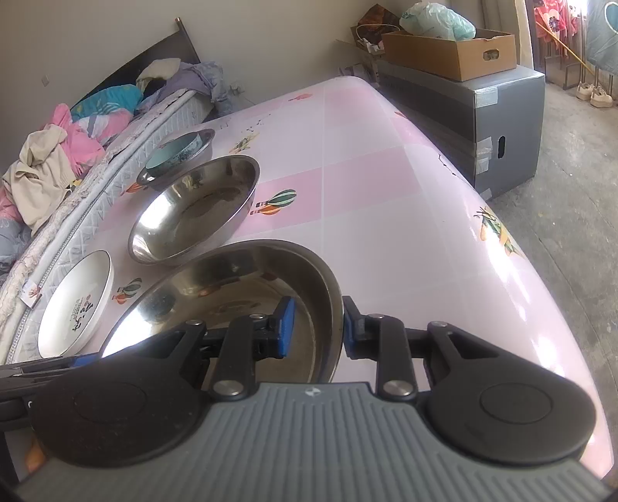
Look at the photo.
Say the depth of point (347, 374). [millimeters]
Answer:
157
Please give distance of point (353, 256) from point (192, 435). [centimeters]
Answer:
20.4
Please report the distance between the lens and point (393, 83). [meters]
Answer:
0.947
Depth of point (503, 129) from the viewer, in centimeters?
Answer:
66.4
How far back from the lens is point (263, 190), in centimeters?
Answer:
35.4
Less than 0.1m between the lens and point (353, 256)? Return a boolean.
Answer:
false
